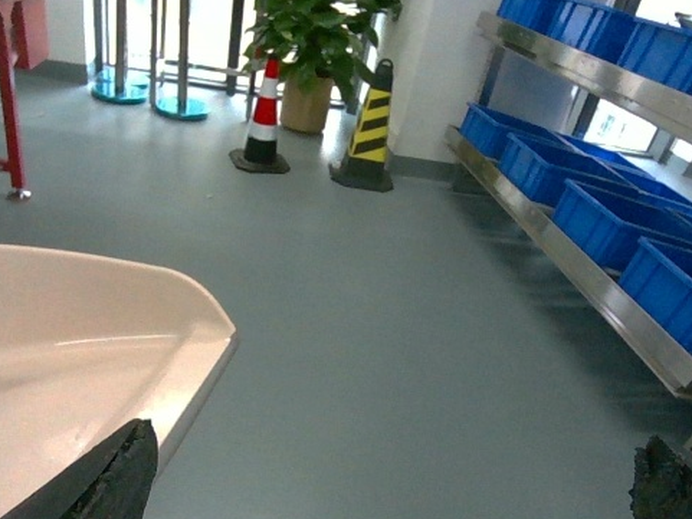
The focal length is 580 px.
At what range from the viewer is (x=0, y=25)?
6.399ft

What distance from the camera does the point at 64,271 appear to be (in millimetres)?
280

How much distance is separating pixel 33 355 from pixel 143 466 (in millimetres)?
218

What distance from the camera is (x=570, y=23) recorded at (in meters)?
2.250

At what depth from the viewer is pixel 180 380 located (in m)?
0.240

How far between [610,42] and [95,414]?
2.237m

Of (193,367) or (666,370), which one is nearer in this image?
(193,367)

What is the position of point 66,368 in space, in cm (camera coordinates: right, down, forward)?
(-13.0, 5.1, 26.2)

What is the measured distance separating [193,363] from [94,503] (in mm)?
182

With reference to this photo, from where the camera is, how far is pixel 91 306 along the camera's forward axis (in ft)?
0.912

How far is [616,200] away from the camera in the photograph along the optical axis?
2134 millimetres

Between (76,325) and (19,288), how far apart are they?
33 mm

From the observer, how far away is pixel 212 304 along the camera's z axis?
277 millimetres

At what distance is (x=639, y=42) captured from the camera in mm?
1892

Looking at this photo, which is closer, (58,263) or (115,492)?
(115,492)

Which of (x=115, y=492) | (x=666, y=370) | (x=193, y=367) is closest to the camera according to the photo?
(x=115, y=492)

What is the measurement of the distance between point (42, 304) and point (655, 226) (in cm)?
230.5

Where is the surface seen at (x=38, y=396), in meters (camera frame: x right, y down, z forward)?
(-0.137, 0.061, 0.248)

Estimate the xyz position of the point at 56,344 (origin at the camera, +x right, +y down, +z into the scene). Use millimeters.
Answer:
(-141, 42, 274)

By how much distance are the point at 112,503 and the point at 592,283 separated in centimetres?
201.8

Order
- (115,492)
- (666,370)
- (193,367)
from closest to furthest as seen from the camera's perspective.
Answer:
(115,492) < (193,367) < (666,370)

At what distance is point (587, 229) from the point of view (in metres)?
1.990
